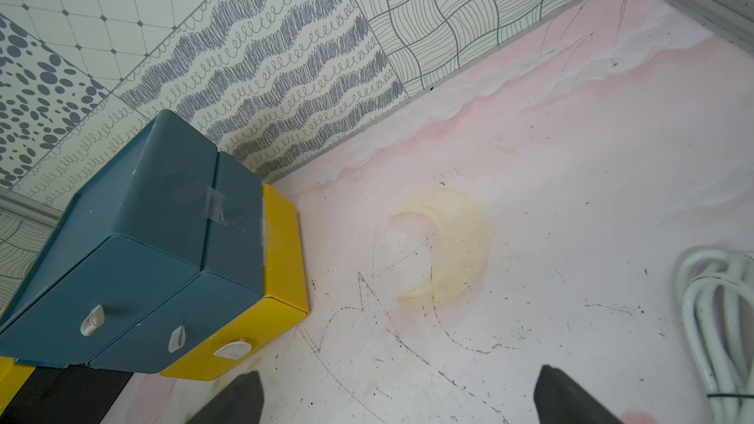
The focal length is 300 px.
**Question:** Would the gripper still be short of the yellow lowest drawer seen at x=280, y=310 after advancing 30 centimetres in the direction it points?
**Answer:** no

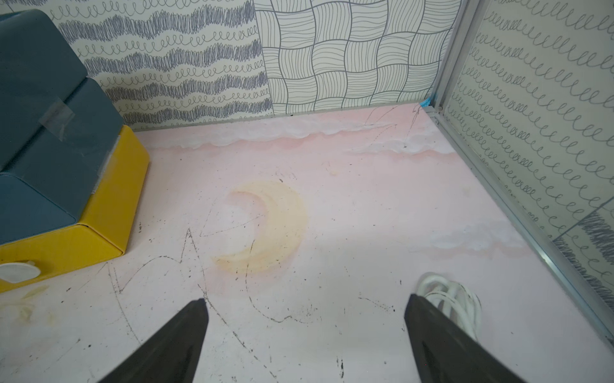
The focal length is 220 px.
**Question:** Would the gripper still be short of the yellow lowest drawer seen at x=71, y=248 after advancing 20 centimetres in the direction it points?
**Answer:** no

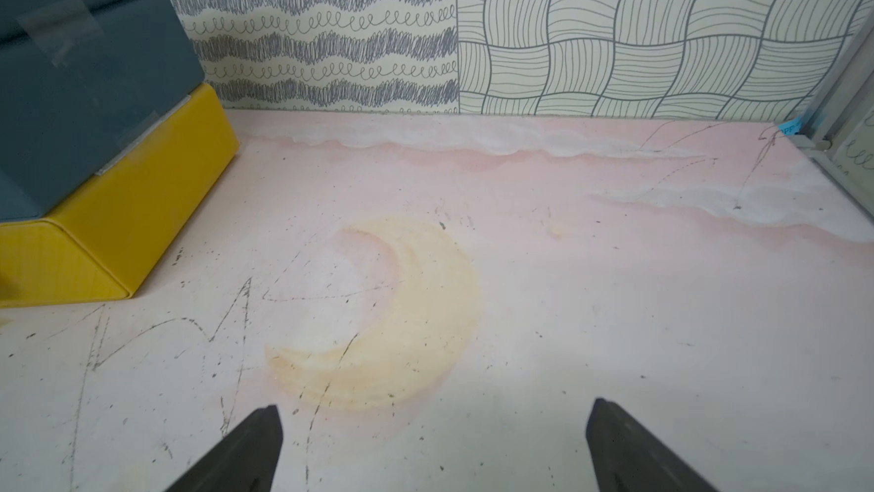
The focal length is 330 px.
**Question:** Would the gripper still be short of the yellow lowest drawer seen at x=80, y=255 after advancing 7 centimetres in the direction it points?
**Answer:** yes

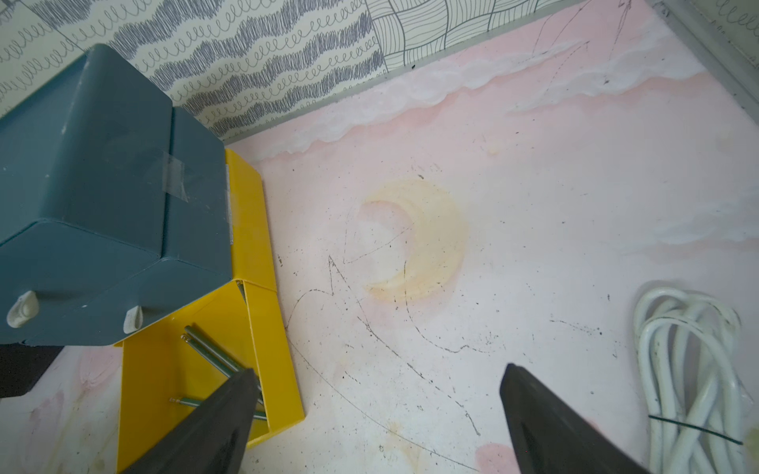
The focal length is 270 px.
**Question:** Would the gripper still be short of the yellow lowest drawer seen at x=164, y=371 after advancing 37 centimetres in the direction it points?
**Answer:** no

